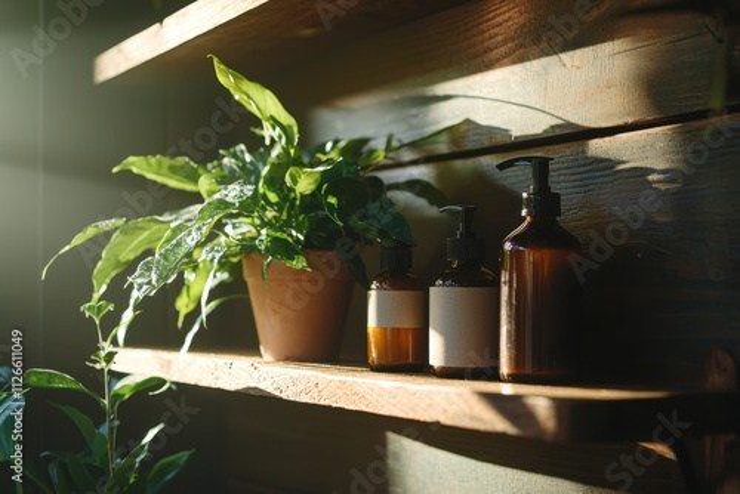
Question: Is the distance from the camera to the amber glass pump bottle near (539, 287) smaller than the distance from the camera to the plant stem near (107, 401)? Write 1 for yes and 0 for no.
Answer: 1

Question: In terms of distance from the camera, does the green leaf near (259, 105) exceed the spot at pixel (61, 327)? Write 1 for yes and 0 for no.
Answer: 0

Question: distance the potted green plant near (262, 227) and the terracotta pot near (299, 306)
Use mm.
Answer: 87

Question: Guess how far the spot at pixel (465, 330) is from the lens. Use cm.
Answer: 123.4

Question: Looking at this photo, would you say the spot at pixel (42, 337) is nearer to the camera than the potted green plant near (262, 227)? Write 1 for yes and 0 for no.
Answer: 0

